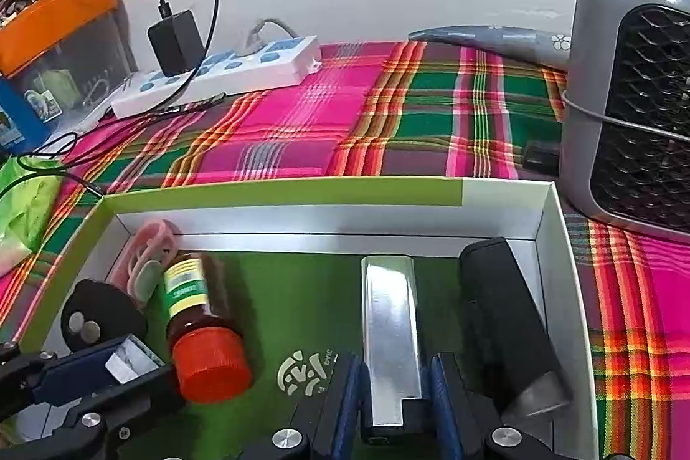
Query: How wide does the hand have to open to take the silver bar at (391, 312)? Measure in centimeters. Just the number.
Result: 1.9
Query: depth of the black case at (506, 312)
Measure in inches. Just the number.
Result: 4.7
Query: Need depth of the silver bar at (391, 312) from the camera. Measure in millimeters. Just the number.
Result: 139
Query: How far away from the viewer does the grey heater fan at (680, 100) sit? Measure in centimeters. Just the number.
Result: 10.5
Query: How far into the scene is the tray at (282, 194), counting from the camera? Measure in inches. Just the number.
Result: 6.5
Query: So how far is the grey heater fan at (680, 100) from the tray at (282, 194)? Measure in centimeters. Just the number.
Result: 17.3
